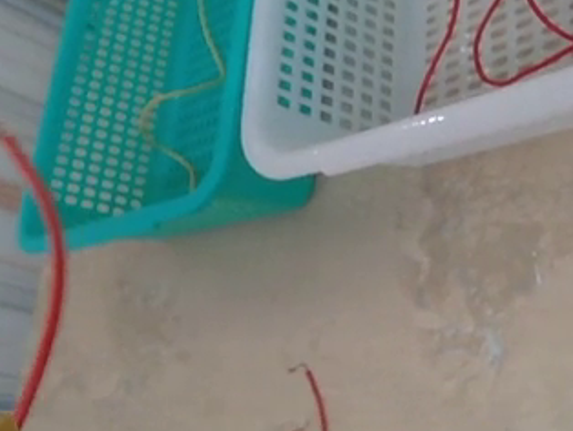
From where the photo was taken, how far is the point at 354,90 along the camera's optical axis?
1.392ft

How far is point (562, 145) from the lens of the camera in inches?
14.36

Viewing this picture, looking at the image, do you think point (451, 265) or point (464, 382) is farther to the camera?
point (451, 265)

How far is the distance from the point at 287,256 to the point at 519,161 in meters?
0.178

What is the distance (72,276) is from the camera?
719 millimetres

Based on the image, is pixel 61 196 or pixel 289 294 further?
pixel 61 196

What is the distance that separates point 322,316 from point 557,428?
0.549 ft

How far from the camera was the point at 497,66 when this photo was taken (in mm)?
400

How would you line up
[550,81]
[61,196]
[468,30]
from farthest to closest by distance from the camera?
[61,196] > [468,30] > [550,81]

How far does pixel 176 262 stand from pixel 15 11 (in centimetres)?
44.8

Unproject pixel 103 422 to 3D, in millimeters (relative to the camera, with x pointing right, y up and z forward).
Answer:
(-151, -171, 605)

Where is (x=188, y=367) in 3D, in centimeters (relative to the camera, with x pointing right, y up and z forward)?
(-7.2, -11.3, 54.2)

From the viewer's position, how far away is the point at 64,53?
618mm

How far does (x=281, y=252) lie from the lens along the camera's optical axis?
0.502m

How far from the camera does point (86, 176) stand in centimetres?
60.7

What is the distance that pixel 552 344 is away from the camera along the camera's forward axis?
34.1 cm

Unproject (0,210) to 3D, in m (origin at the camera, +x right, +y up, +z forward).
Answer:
(-0.320, 0.006, 0.815)

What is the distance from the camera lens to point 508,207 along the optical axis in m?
0.379

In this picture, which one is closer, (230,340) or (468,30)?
(468,30)

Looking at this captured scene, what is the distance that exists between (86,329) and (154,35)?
0.278m

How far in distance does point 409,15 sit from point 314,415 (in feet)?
0.847

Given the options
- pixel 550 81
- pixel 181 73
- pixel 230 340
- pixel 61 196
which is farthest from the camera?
pixel 181 73

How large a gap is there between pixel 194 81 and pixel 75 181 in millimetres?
136
